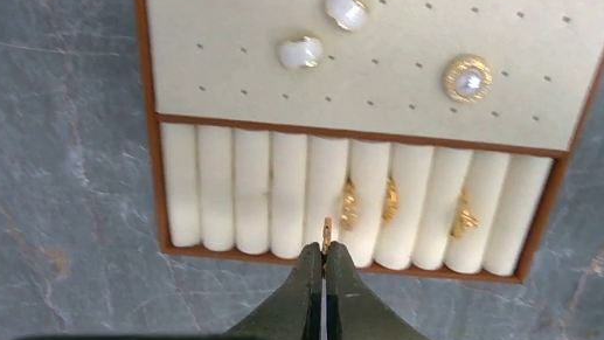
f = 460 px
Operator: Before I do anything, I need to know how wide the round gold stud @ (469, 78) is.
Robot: 16 mm
